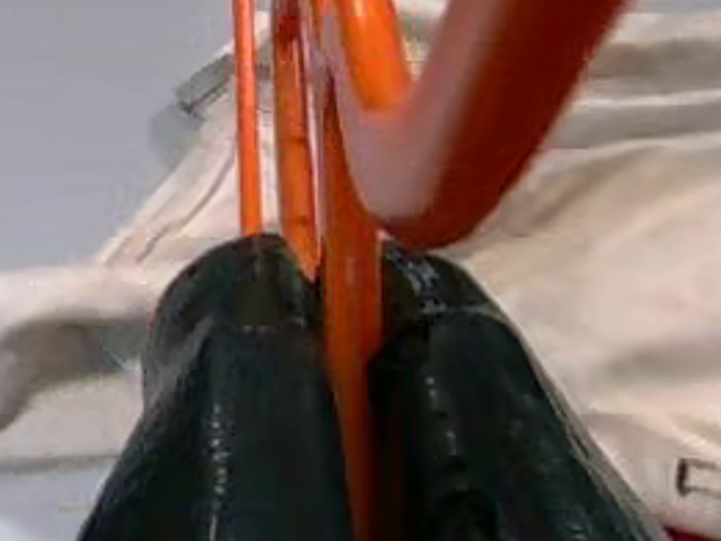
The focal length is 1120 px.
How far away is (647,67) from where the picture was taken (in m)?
0.466

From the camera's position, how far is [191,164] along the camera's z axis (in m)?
0.416

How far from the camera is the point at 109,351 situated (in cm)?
31.3

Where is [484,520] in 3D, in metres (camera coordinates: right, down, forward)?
(0.007, 0.014, 0.065)

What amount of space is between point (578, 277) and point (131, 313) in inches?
5.04

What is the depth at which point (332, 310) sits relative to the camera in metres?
0.080

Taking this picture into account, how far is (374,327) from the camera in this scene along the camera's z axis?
79 millimetres

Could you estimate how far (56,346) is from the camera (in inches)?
12.02

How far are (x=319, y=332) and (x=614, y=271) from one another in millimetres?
263

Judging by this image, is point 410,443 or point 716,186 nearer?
point 410,443

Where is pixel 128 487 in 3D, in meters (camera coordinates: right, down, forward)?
(-0.014, 0.013, 0.067)

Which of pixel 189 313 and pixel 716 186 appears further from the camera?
pixel 716 186

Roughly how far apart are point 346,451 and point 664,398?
235 mm

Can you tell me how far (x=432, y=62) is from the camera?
0.181 ft

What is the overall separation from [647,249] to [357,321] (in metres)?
0.274

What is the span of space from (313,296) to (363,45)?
0.021m

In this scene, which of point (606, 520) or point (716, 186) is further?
point (716, 186)

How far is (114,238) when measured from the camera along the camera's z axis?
38.3cm

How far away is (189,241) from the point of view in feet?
1.201

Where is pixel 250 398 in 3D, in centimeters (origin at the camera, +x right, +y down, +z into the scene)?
(-0.7, 0.8, 7.0)

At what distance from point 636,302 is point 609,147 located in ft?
0.226
